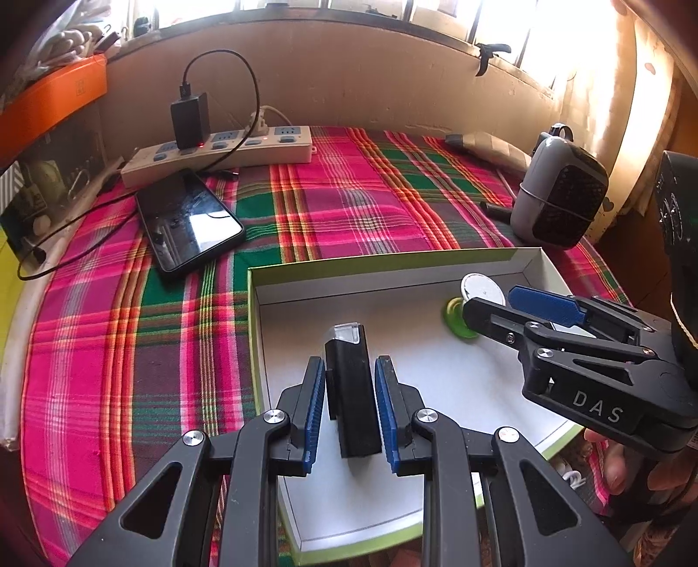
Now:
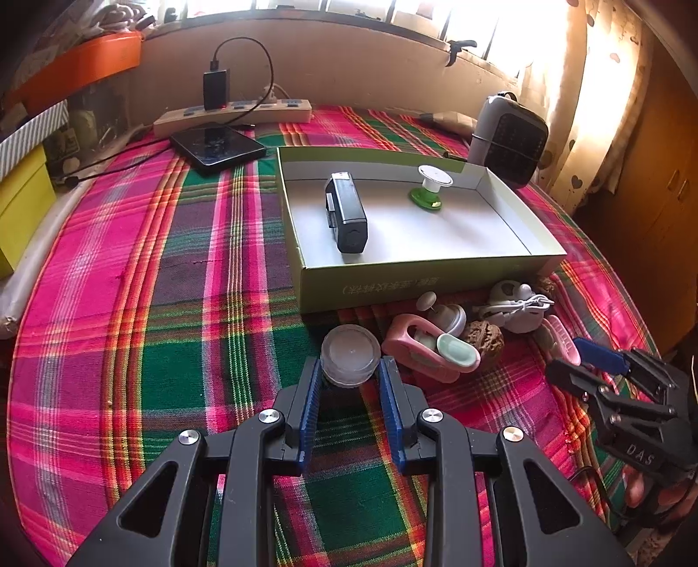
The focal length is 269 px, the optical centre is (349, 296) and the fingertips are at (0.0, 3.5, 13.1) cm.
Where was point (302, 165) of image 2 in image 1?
[288, 287]
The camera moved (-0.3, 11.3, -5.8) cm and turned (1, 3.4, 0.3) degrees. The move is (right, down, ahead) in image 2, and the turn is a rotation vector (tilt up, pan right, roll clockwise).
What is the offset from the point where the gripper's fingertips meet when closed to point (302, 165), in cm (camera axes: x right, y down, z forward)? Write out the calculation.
Same point in image 1: (288, 287)
Lens distortion: too large to triangulate
Depth by eye ≈ 21.6 cm
Right of the camera ≈ -4.1 cm
Down from the camera ≈ -11.6 cm
From the fingertips = (right, down, depth) - fingertips = (-4.1, -11.6, 21.6) - (0.0, 3.5, 13.1) = (-4.1, -15.1, 8.5) cm
If I closed now, would that point be between the fingertips? no
